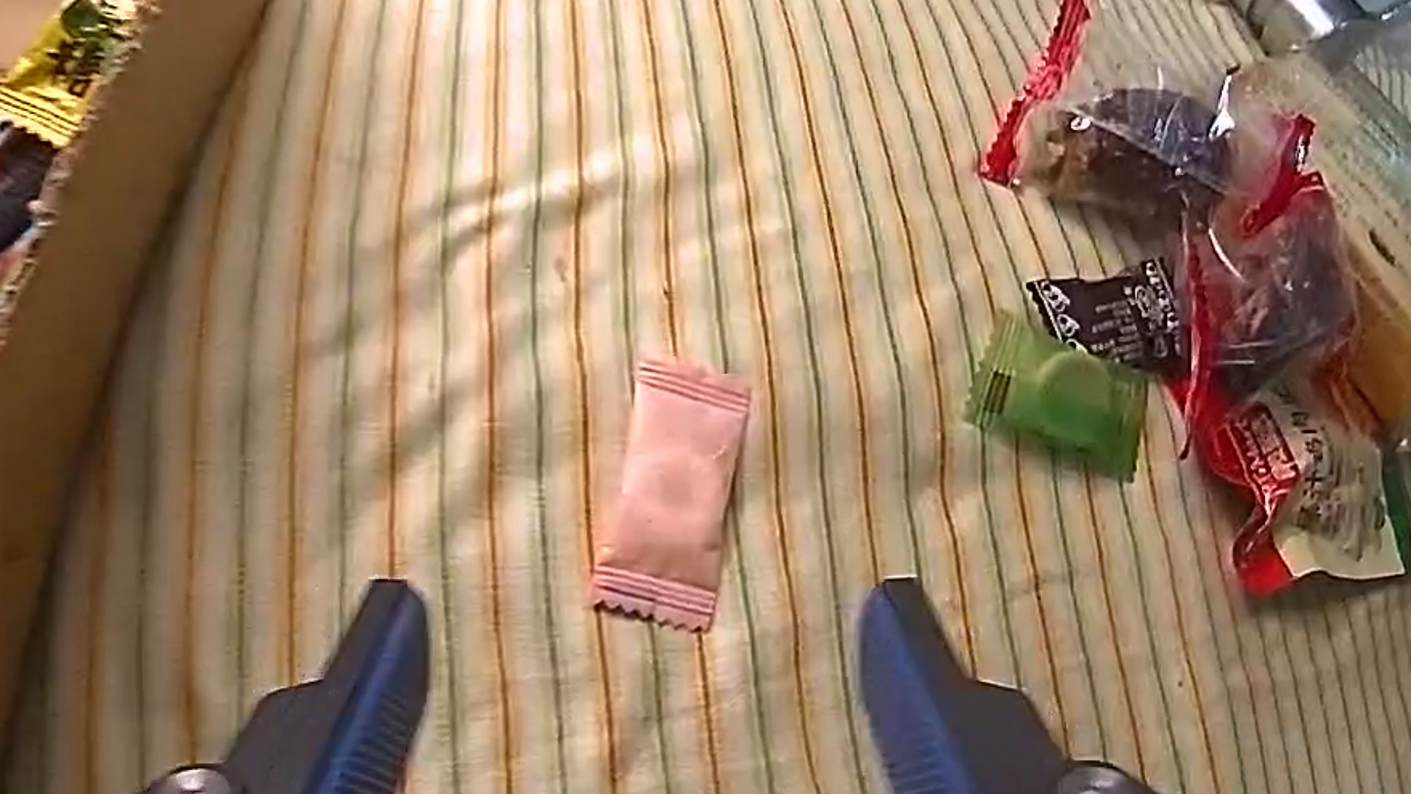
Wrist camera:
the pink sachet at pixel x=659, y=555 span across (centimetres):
2
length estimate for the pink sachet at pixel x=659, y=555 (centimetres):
5
